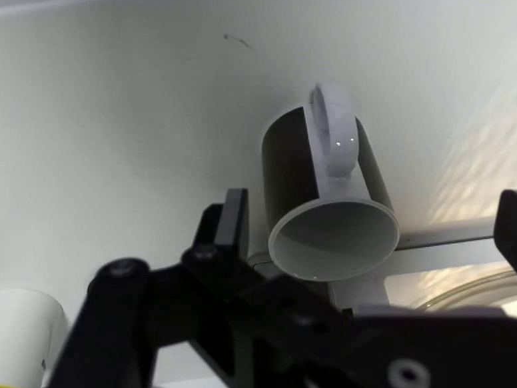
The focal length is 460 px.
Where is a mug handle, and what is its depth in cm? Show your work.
Pixel: (332, 112)
Edge pixels: (325, 83), (348, 176)
Span in pixels = sqrt((348 - 325)^2 + (176 - 83)^2) = 96 px
Real span: about 6.3 cm
Distance from the camera = focal length * real span / span in pixels = 460 * 6.3 / 96 = 30.2 cm
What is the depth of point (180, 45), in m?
0.307
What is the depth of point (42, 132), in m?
0.343
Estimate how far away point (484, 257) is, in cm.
44.8
